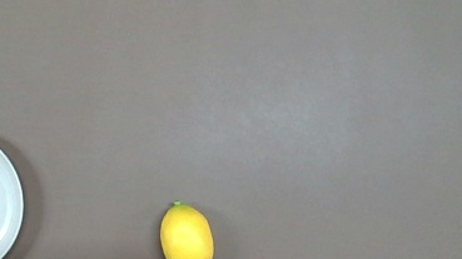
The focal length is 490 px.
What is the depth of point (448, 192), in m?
0.62
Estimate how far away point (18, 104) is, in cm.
63.5
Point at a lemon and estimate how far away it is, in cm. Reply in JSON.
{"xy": [187, 239], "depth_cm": 57.4}
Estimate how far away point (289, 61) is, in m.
0.62
